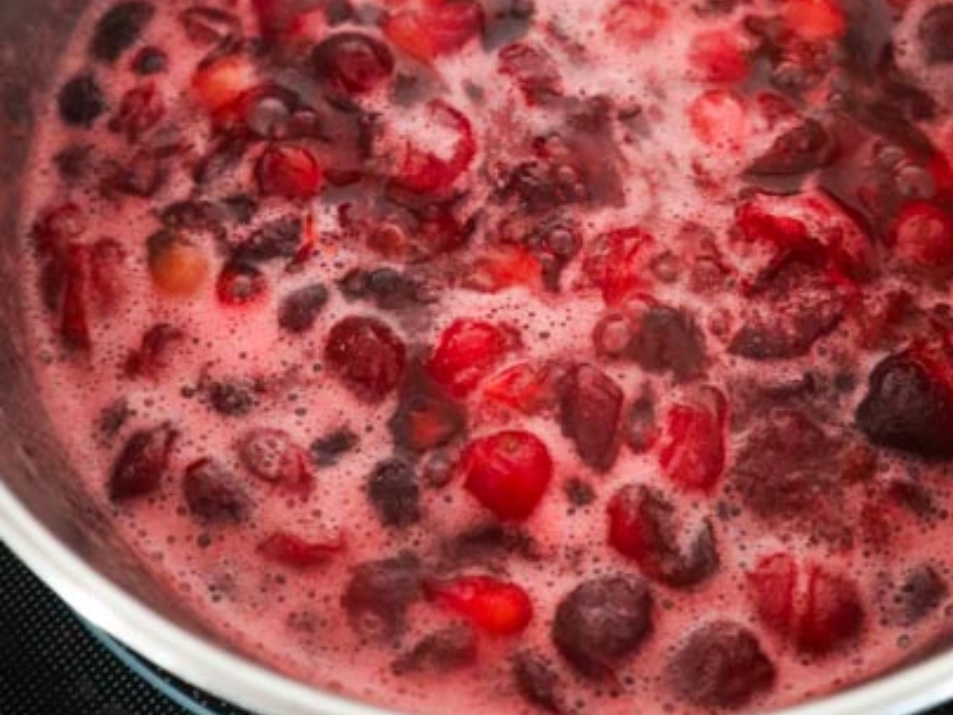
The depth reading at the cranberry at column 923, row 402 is thirty-nine centimetres.
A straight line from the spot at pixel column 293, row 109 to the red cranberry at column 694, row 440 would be ten centimetres long.
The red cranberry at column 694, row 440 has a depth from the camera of thirty-nine centimetres.
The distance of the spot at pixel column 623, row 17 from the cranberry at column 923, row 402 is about eleven centimetres.
